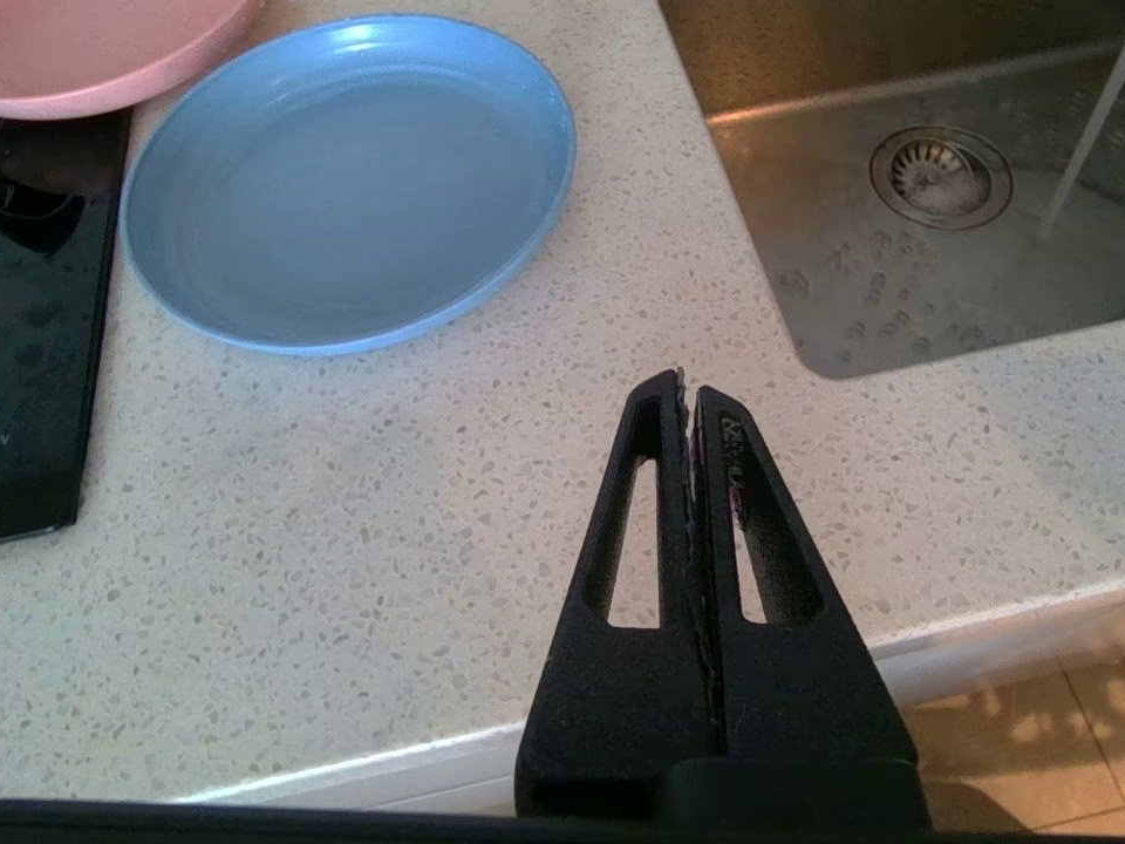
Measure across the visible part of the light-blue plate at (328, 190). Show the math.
True size ≈ 19.6 cm
Edge pixels: (123, 242), (573, 129)
Apparent size = sqrt((573 - 123)^2 + (242 - 129)^2) = 464 px
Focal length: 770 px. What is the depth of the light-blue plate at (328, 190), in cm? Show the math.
Distance from the camera = focal length * true size / apparent size = 770 * 19.6 / 464 = 32.5 cm
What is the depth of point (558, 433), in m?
0.288
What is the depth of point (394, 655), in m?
0.253
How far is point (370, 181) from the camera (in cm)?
35.0
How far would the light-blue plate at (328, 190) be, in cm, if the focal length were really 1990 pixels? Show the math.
Distance from the camera = focal length * true size / apparent size = 1990 * 19.6 / 464 = 84.1 cm
